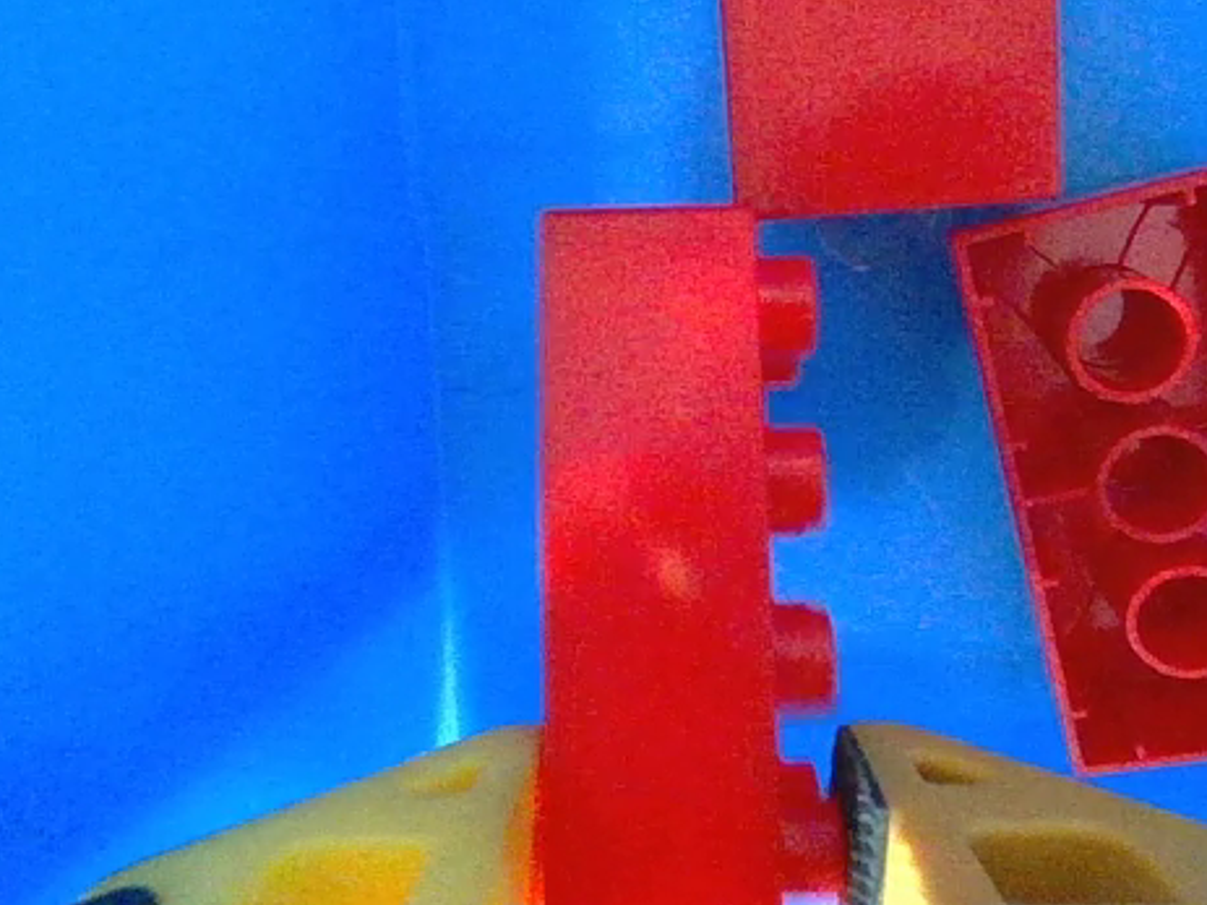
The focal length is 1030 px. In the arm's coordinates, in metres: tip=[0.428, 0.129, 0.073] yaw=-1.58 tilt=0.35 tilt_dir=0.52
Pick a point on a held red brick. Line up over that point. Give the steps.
Held red brick: pixel (653, 548)
Going straight down, the gripper lands at: (695, 781)
Offset right in the picture ≈ 0.000 m
Offset up in the picture ≈ 0.026 m
Picture right, in the arm's axes = (cos(yaw), sin(yaw)) = (cos(-1.58), sin(-1.58)) = (-0.009, -1.000)
Picture up, in the arm's axes = (-sin(yaw), cos(yaw)) = (1.000, -0.009)
Move = offset right × picture right + offset up × picture up = 0.000 × (-0.009, -1.000) + 0.026 × (1.000, -0.009) = (0.026, 0.000) m
New position = tip + move = (0.428, 0.129) + (0.026, 0.000) = (0.454, 0.129) m
Length of the move = √(0.026² + 0.000²) = 0.026 m
Already lined up (within 0.02 m)? 0.026 ≥ 0.02, so no
